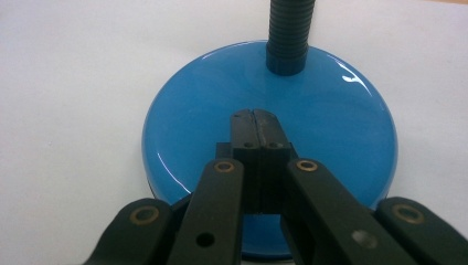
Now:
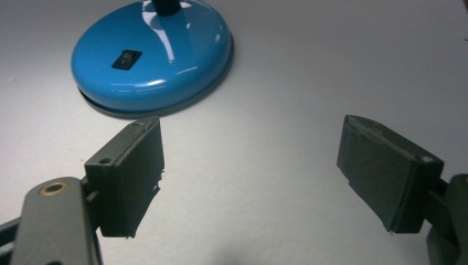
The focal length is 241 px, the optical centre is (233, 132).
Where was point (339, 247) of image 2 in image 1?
out of view
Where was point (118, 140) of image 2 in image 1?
on the gripper
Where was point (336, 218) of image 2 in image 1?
out of view
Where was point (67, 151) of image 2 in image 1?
out of view
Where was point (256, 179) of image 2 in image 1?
out of view
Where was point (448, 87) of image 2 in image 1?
out of view
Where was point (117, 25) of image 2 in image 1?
[210, 84]
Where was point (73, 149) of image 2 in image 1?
out of view
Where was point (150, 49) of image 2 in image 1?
hidden
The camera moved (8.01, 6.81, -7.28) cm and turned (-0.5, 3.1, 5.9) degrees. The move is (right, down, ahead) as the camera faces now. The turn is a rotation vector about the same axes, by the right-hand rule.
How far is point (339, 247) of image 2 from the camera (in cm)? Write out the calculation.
Same point in image 1: out of view, so can't triangulate
Estimated depth ≈ 12.3 cm
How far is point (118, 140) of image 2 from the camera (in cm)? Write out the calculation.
Same point in image 1: it moves with the camera, so can't triangulate
Estimated depth ≈ 7.8 cm
